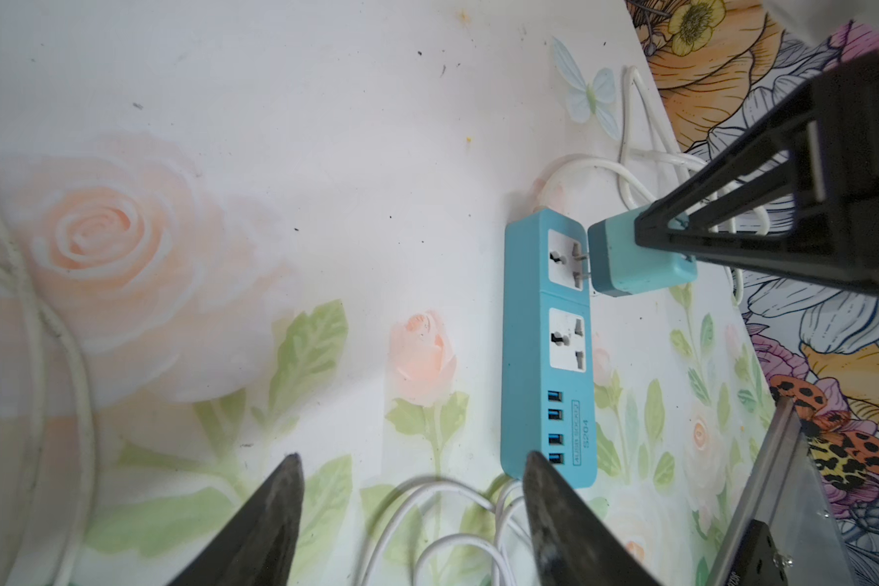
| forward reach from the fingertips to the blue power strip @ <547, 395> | 0.085m |
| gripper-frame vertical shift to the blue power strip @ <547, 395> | 0.054m down |
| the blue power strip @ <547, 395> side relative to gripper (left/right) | Right |
